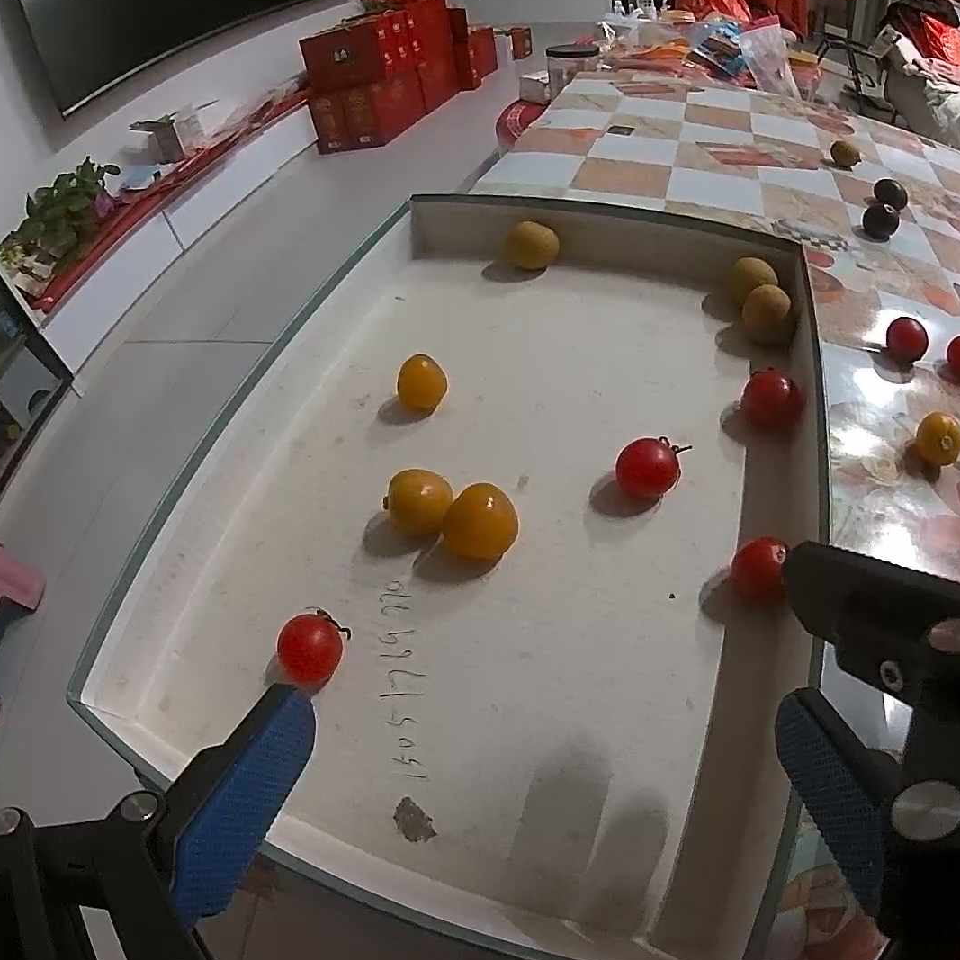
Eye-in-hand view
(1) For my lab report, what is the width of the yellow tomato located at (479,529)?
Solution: about 0.021 m
